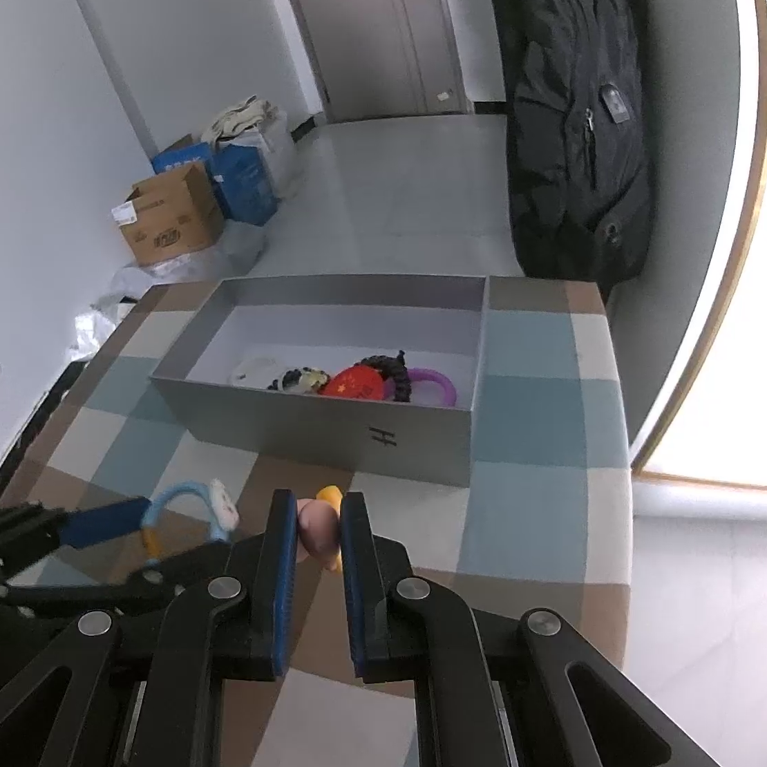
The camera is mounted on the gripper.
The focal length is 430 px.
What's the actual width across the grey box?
about 11.5 centimetres
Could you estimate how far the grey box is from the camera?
about 29.3 centimetres
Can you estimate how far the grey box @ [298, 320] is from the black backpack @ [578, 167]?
about 31.8 centimetres
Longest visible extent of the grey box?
about 19.0 centimetres
